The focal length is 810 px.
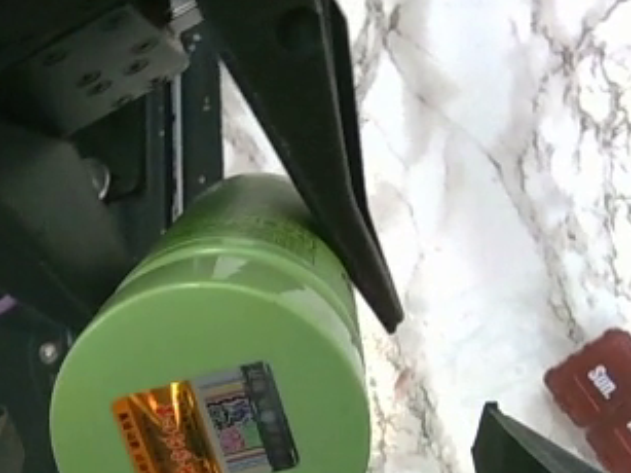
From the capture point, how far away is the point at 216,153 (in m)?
0.454

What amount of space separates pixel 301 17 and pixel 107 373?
67mm

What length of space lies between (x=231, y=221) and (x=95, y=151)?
0.341 m

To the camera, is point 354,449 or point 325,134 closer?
point 354,449

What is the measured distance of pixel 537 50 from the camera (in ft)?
1.329

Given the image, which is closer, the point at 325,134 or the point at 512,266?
the point at 325,134

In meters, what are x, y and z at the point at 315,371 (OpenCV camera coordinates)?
(0.000, 0.020, 0.118)

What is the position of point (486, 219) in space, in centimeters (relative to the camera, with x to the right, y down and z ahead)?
(8.1, -0.8, 39.1)

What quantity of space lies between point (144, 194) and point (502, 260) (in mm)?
204

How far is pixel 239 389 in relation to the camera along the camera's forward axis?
0.118m

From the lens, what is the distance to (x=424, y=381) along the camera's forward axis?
14.92 inches

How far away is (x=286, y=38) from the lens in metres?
0.142

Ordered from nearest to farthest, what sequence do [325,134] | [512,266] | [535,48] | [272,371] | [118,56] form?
[272,371] < [325,134] < [118,56] < [512,266] < [535,48]

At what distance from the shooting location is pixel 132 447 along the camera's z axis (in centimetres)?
12.0

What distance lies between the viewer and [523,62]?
40.6 cm

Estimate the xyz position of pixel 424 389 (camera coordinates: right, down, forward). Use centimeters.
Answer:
(5.1, 7.2, 37.8)

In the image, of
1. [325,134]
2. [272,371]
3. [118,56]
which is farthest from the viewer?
[118,56]

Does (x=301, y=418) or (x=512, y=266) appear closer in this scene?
(x=301, y=418)

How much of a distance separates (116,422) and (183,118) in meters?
0.365

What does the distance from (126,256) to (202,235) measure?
57 millimetres

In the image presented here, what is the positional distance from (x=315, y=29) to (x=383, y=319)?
74mm

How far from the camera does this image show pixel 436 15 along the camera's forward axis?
1.407 ft

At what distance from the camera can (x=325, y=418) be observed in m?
0.119
